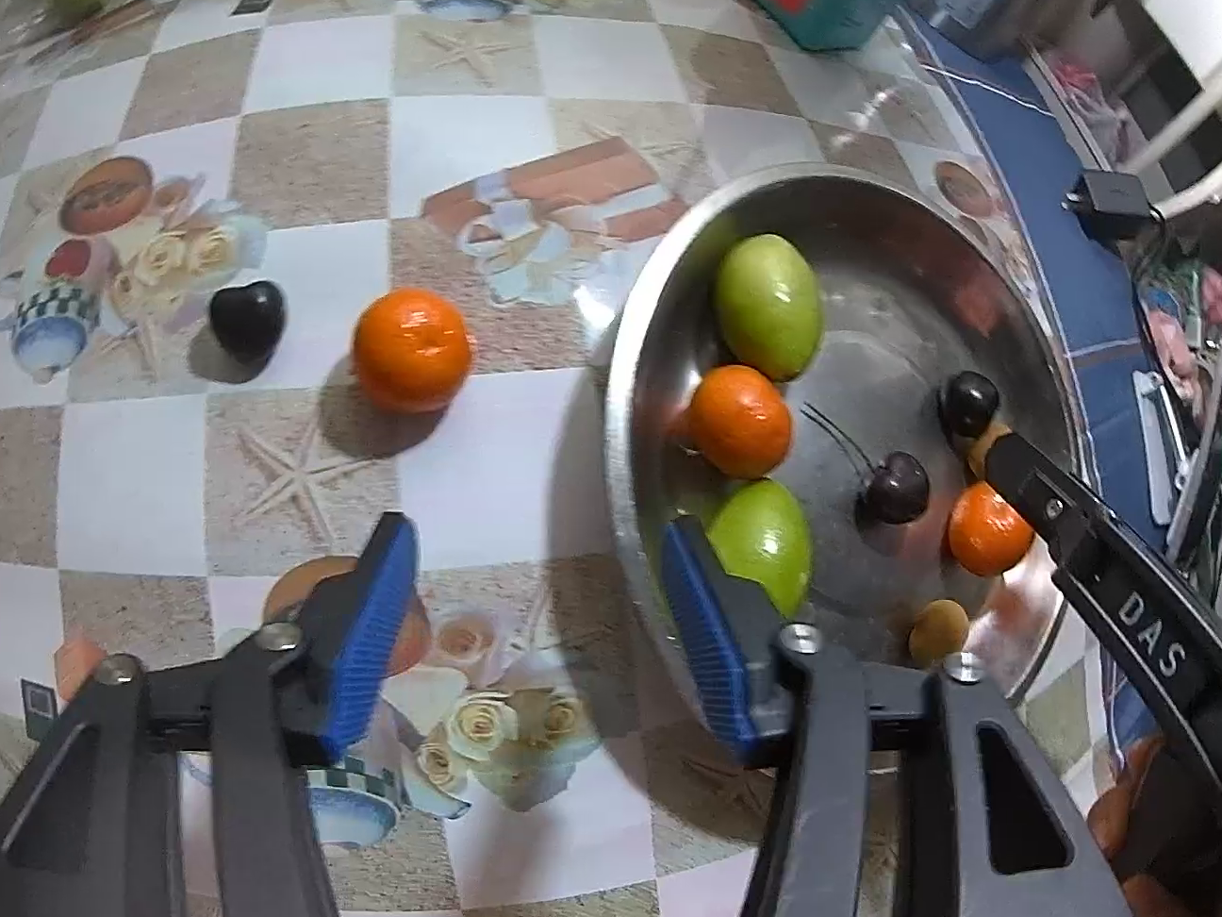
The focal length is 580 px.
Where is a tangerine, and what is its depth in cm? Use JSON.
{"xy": [410, 344], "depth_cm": 15.9}
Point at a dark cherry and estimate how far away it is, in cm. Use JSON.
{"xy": [248, 315], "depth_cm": 16.7}
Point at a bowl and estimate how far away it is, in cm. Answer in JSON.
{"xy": [918, 307], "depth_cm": 22.4}
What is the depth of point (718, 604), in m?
0.079
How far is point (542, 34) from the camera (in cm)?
24.6
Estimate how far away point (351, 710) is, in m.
0.064
